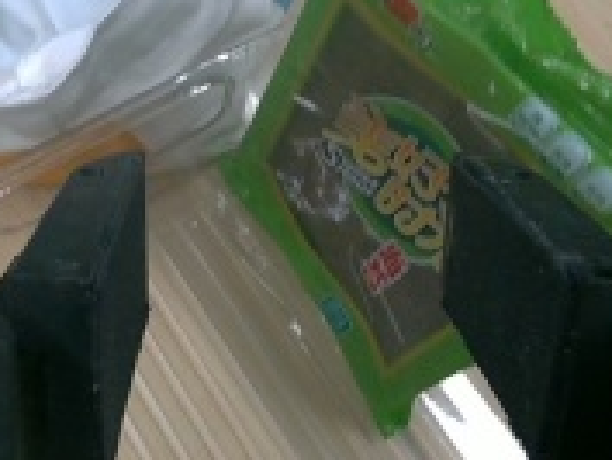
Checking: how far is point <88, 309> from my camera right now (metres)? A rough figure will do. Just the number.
0.07
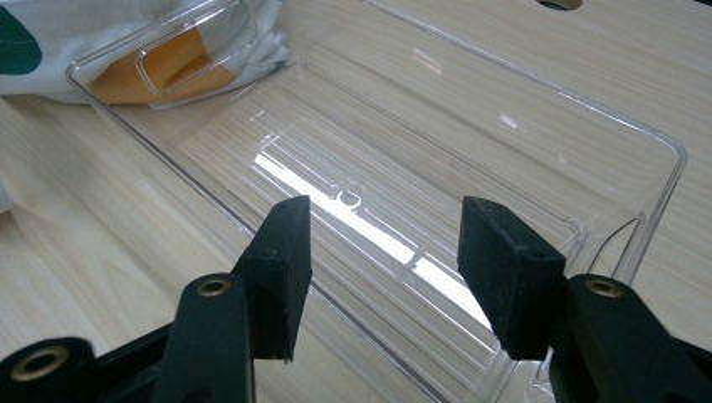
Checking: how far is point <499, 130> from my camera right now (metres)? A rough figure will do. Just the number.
0.27
